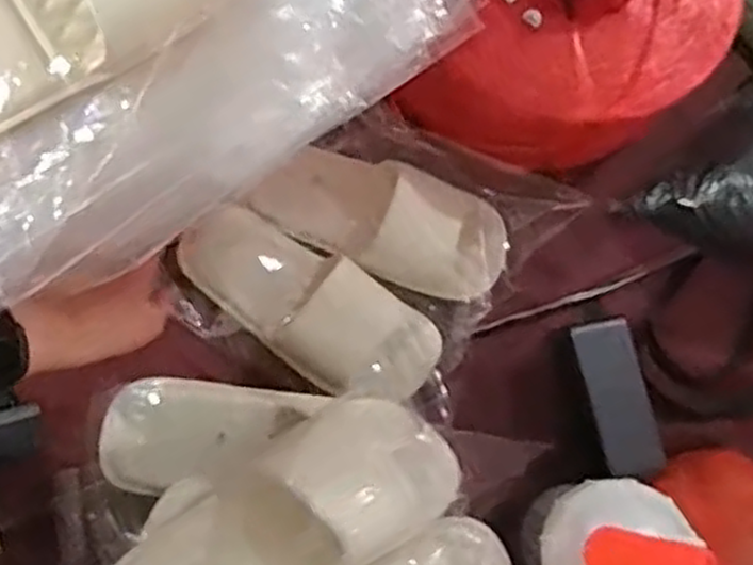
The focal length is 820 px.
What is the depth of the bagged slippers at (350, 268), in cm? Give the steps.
Edge pixels: (206, 217), (431, 378)
Actual span ≈ 23.9 cm
Span in pixels = sqrt((431 - 206)^2 + (378 - 217)^2) = 277 px
Depth = focal length * actual span / span in pixels = 820 * 23.9 / 277 = 70.8 cm
